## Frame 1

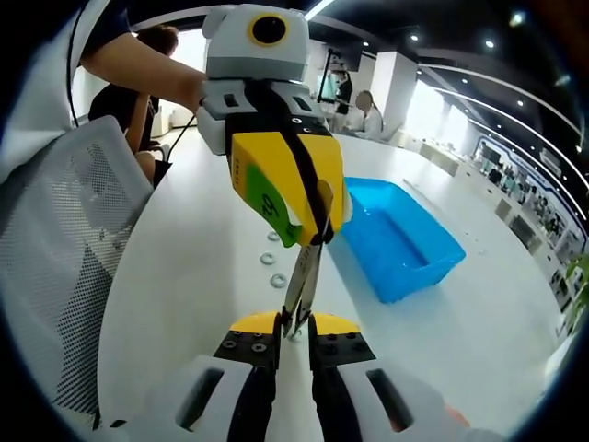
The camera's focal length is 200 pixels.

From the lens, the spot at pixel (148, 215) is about twenty-one centimetres away.
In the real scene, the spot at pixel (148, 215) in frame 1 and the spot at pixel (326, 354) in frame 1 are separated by twenty-six centimetres, point to point.
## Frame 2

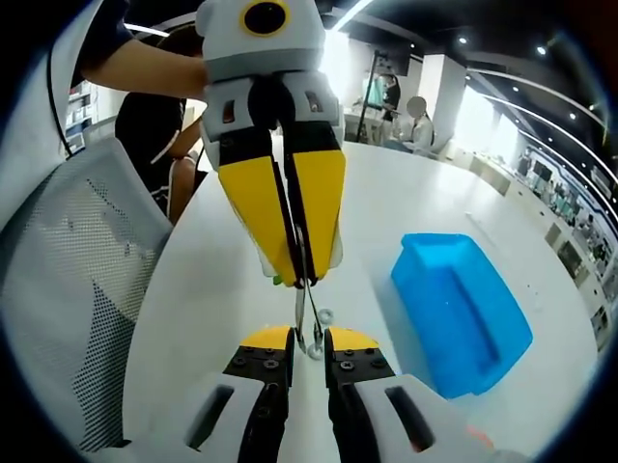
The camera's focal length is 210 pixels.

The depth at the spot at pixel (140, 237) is nineteen centimetres.
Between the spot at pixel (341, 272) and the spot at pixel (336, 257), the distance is fourteen centimetres.
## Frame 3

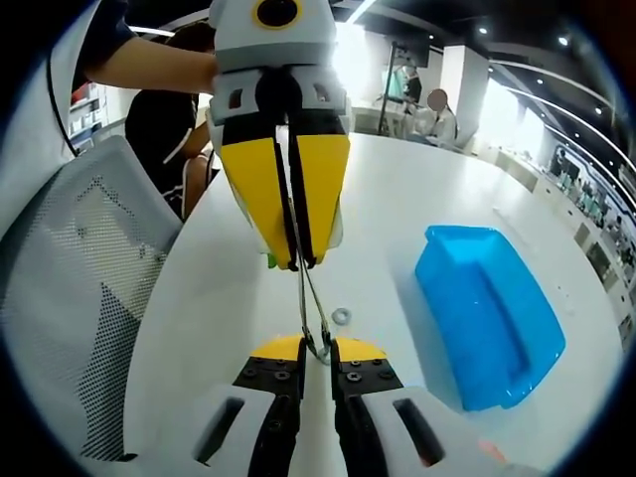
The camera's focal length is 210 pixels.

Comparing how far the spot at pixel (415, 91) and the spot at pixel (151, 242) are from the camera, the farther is the spot at pixel (415, 91).
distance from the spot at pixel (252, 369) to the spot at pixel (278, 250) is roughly five centimetres
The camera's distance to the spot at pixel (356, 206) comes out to twenty-nine centimetres.
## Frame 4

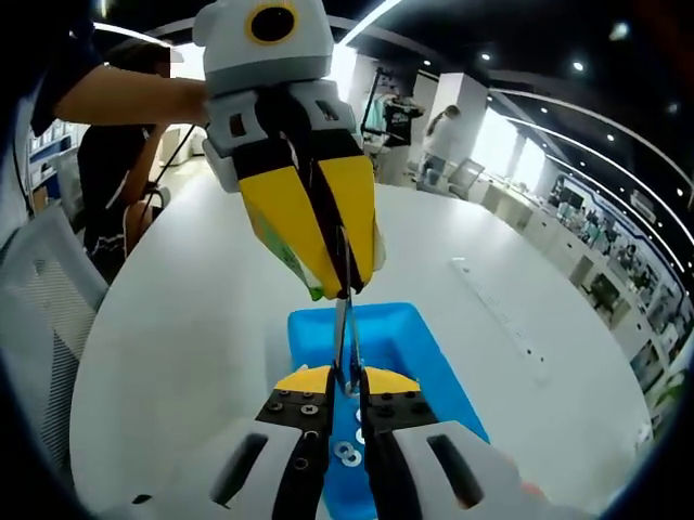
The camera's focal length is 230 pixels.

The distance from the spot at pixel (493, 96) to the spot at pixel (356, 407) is five hundred twelve centimetres.
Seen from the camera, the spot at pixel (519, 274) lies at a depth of forty-six centimetres.
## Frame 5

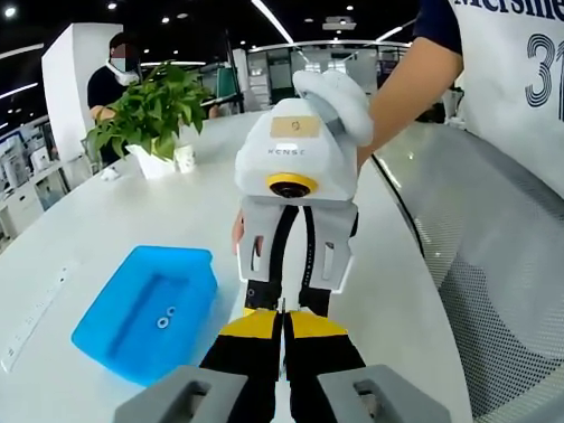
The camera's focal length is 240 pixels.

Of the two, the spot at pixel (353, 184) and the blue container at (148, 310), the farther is the blue container at (148, 310).
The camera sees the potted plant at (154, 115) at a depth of forty-eight centimetres.
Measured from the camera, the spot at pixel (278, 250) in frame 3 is seven centimetres away.
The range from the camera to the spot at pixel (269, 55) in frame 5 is four hundred forty-seven centimetres.
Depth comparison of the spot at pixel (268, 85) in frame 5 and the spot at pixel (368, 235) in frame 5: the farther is the spot at pixel (268, 85) in frame 5.
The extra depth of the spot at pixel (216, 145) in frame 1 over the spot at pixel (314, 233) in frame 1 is two centimetres.
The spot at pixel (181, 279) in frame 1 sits fifteen centimetres from the camera.
